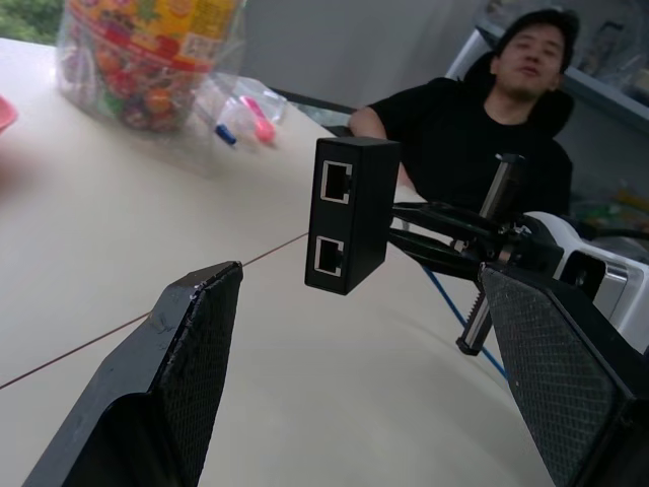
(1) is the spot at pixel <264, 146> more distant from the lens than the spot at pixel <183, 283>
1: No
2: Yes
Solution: 2
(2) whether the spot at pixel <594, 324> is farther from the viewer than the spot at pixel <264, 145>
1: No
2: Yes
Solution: 1
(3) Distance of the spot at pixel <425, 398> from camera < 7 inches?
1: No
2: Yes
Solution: 1
